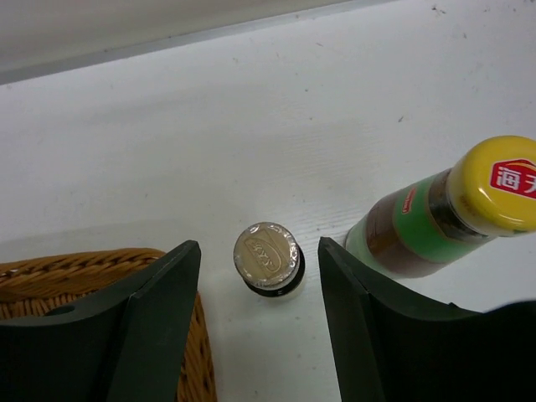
Input: What's the fingertip-to-target distance if the target is the yellow-capped bottle at (469, 202), in meters?
Output: 0.084
Input: At which pixel can you see the slim tan-capped bottle, and how far away, in meters?
Output: (268, 255), 0.138 metres
